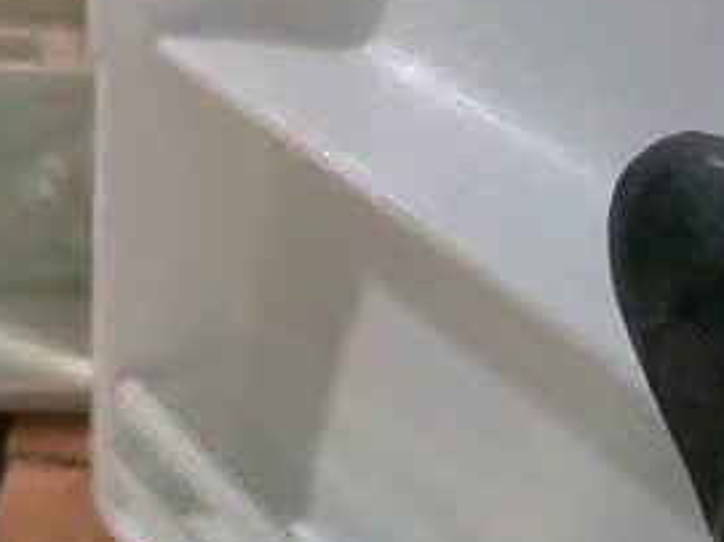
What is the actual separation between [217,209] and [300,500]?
17.8cm

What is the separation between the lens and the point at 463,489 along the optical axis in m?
0.48

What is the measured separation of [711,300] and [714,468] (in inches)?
0.51

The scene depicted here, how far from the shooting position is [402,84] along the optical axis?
0.41 m

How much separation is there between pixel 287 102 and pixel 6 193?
15.82 inches

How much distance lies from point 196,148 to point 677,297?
39.5 centimetres

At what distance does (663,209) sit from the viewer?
0.318 ft

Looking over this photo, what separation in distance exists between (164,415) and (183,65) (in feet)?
0.69

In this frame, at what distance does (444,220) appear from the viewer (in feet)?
1.21

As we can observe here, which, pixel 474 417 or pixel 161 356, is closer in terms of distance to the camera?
pixel 474 417

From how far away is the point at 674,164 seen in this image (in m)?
0.10

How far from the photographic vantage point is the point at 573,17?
349mm

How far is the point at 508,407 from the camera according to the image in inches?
17.33

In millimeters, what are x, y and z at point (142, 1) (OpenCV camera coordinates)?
(-88, -108, 426)

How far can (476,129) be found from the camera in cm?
39.1

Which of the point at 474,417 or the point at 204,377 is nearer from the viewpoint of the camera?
the point at 474,417

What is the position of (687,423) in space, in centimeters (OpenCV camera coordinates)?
(2.6, 1.2, 9.4)

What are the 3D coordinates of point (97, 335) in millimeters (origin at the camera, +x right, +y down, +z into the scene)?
(-134, 33, 548)

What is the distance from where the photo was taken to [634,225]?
0.10 meters

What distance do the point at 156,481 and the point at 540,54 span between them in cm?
32.3
